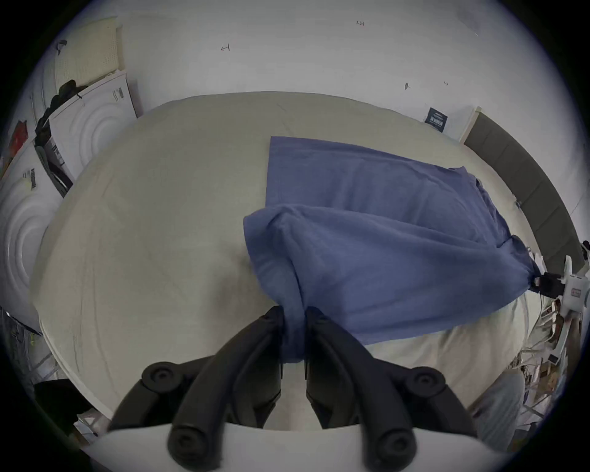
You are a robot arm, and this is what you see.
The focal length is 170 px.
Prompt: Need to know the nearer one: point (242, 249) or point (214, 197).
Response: point (242, 249)

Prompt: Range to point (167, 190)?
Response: around 22.0cm

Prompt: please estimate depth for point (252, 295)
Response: around 15.6cm

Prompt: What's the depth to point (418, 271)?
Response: around 16.7cm

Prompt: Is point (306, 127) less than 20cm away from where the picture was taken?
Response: nope

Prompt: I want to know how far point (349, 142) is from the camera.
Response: around 33.4cm

